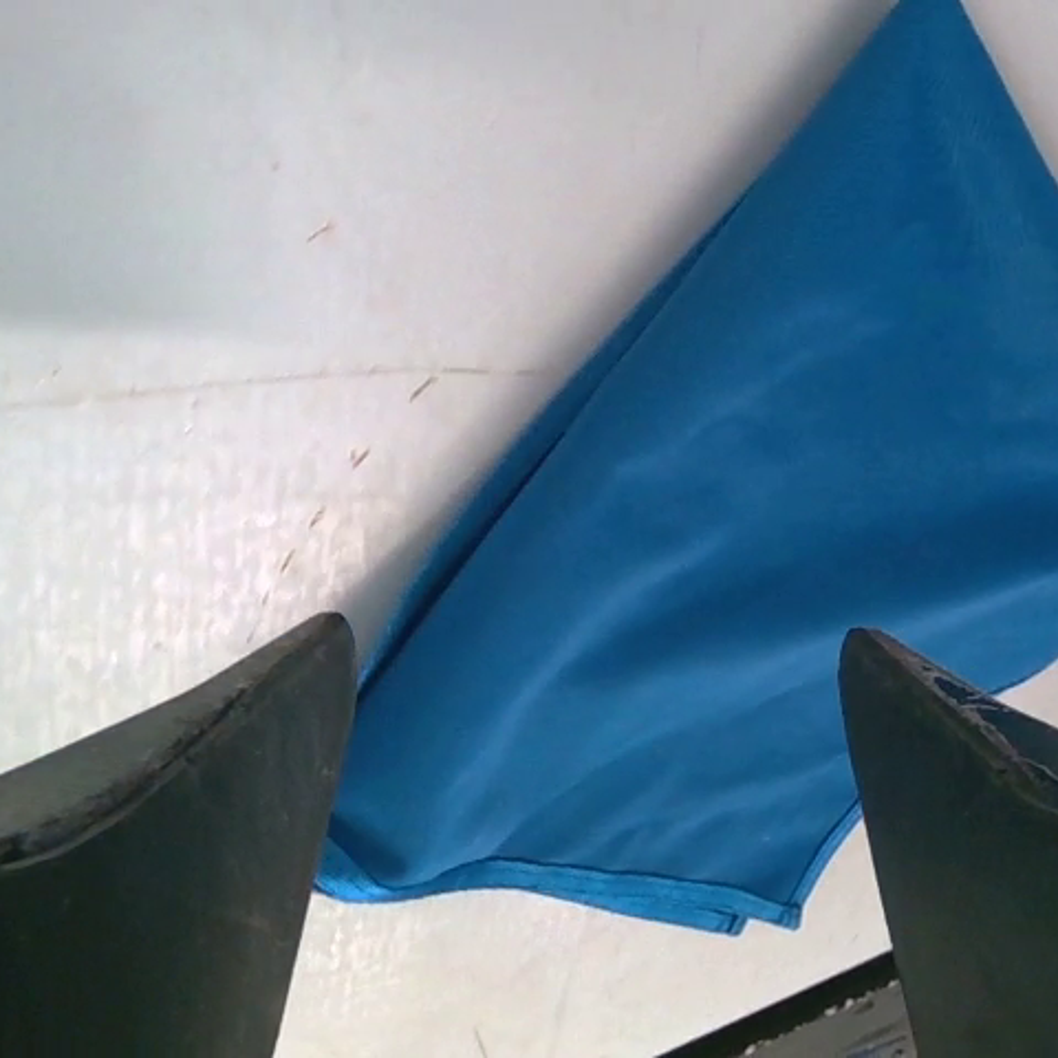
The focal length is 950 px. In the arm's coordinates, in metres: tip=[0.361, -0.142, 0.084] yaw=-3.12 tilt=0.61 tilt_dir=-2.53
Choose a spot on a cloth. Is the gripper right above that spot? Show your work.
Cloth: at (876, 439)
Where the gripper would land: (424, 461)
Error right in the picture: about 0.125 m
Error up in the picture: about -0.023 m (measured parallel to the ground, though from here the point appears above the landing spot)
Picture right, in the arm's axes = (cos(yaw), sin(yaw)) = (cos(-3.12), sin(-3.12)) = (-1.000, -0.022)
Picture up, in the arm's axes = (-sin(yaw), cos(yaw)) = (0.022, -1.000)
Move = error right * picture right + error up * picture up = 0.125 * (-1.000, -0.022) + (-0.023) * (0.022, -1.000) = (-0.126, 0.020) m
Target = tip + move = (0.361, -0.142) + (-0.126, 0.020) = (0.235, -0.122) m
Length of the move = sqrt((-0.126)^2 + 0.020^2) = 0.128 m
Lined up (within 0.02 m)? 0.128 >= 0.02, so no
